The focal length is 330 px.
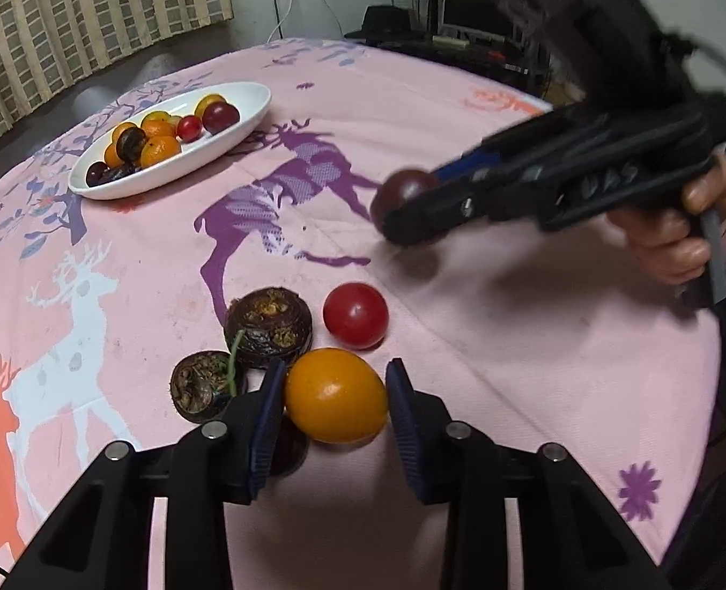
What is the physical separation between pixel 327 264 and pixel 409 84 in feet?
1.090

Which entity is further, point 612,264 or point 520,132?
point 612,264

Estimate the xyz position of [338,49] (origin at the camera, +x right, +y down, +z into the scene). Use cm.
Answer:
(-3.7, -47.5, 50.9)

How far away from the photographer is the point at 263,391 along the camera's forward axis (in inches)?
3.78

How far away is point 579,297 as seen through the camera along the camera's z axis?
170 millimetres

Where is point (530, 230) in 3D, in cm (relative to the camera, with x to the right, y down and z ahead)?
(11.8, -4.4, 20.8)

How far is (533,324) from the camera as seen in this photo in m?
0.162

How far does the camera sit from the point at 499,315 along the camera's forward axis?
167 millimetres

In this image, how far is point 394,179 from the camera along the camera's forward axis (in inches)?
5.67

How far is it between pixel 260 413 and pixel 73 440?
14.3 cm

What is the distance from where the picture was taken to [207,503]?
0.049m

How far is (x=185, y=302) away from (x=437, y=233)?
147 mm

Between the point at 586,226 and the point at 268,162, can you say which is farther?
the point at 268,162

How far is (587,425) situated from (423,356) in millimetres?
92

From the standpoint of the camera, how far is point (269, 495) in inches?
4.54

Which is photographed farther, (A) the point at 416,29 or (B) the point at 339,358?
(A) the point at 416,29

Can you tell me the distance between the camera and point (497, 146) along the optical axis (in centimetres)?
15.4

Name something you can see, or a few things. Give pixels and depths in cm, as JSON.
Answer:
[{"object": "orange kumquat", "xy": [335, 395], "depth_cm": 10.8}]
